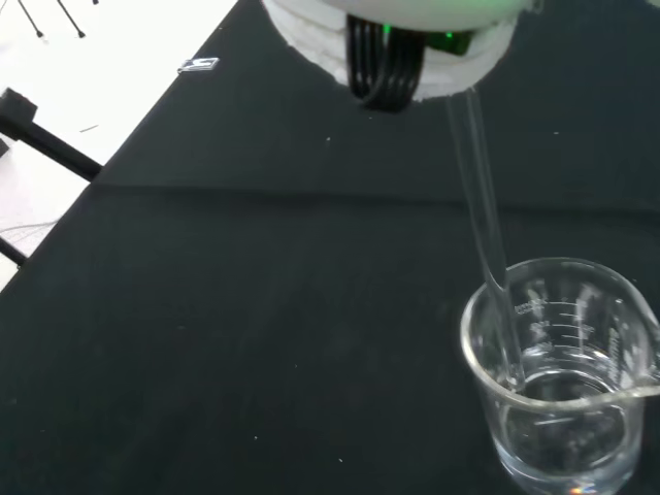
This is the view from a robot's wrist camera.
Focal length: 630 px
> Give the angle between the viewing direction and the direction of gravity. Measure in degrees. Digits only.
46
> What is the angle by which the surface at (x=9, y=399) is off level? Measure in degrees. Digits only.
0
